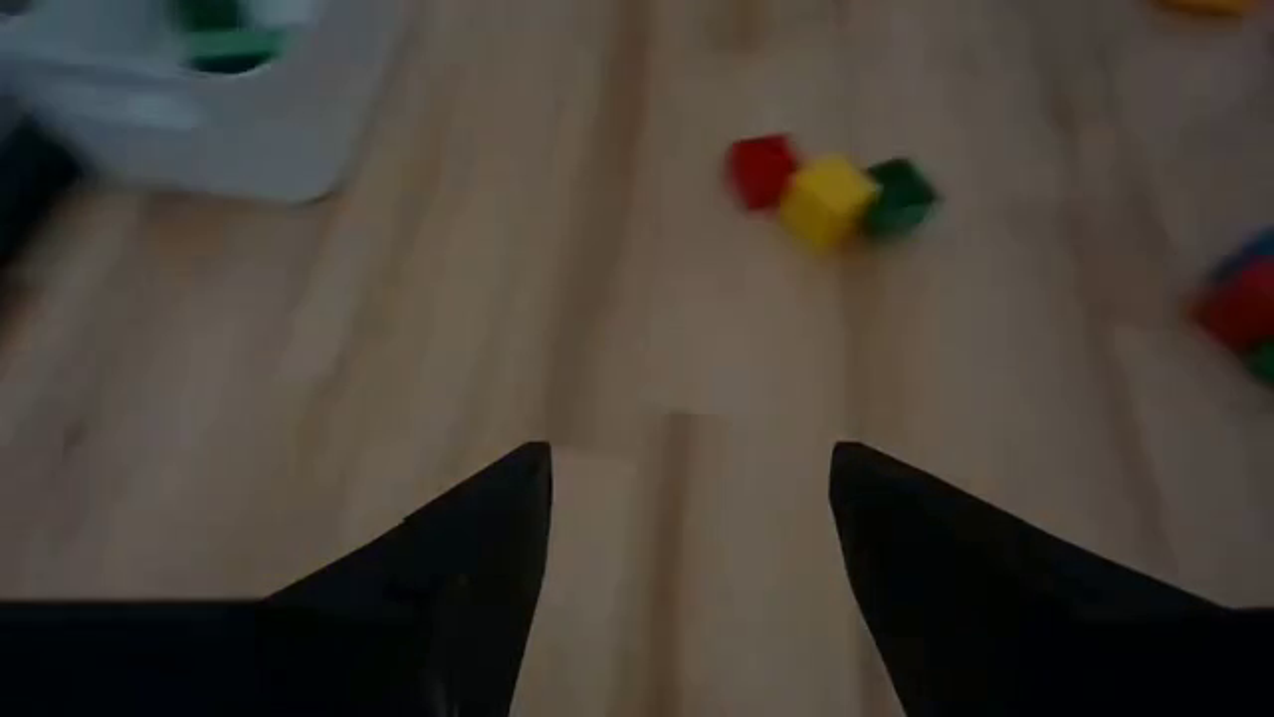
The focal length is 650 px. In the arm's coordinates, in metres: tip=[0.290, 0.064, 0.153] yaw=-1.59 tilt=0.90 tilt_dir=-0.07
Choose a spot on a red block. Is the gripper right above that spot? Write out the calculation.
Red block: pixel (763, 160)
Spot straight below the gripper: (645, 630)
Offset right in the picture ≈ 0.060 m
Offset up in the picture ≈ 0.222 m
Picture right, in the arm's axes = (cos(yaw), sin(yaw)) = (cos(-1.59), sin(-1.59)) = (-0.019, -1.000)
Picture up, in the arm's axes = (-sin(yaw), cos(yaw)) = (1.000, -0.019)
Move = offset right × picture right + offset up × picture up = 0.060 × (-0.019, -1.000) + 0.222 × (1.000, -0.019) = (0.221, -0.064) m
New position = tip + move = (0.290, 0.064) + (0.221, -0.064) = (0.511, 0.000) m
Distance to move = √(0.221² + (-0.064)²) = 0.230 m
Lined up (within 0.02 m)? 0.230 ≥ 0.02, so no
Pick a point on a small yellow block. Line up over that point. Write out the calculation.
Small yellow block: pixel (829, 196)
Spot straight below the gripper: (645, 630)
Offset right in the picture ≈ 0.086 m
Offset up in the picture ≈ 0.190 m
Picture right, in the arm's axes = (cos(yaw), sin(yaw)) = (cos(-1.59), sin(-1.59)) = (-0.019, -1.000)
Picture up, in the arm's axes = (-sin(yaw), cos(yaw)) = (1.000, -0.019)
Move = offset right × picture right + offset up × picture up = 0.086 × (-0.019, -1.000) + 0.190 × (1.000, -0.019) = (0.188, -0.090) m
New position = tip + move = (0.290, 0.064) + (0.188, -0.090) = (0.478, -0.026) m
Distance to move = √(0.188² + (-0.090)²) = 0.208 m
Lined up to begin with (within 0.02 m)? 0.208 ≥ 0.02, so no
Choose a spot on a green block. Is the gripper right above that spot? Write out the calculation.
Green block: pixel (904, 206)
Spot straight below the gripper: (645, 630)
Offset right in the picture ≈ 0.128 m
Offset up in the picture ≈ 0.193 m
Picture right, in the arm's axes = (cos(yaw), sin(yaw)) = (cos(-1.59), sin(-1.59)) = (-0.019, -1.000)
Picture up, in the arm's axes = (-sin(yaw), cos(yaw)) = (1.000, -0.019)
Move = offset right × picture right + offset up × picture up = 0.128 × (-0.019, -1.000) + 0.193 × (1.000, -0.019) = (0.191, -0.132) m
New position = tip + move = (0.290, 0.064) + (0.191, -0.132) = (0.481, -0.068) m
Distance to move = √(0.191² + (-0.132)²) = 0.232 m
Lined up (within 0.02 m)? 0.232 ≥ 0.02, so no
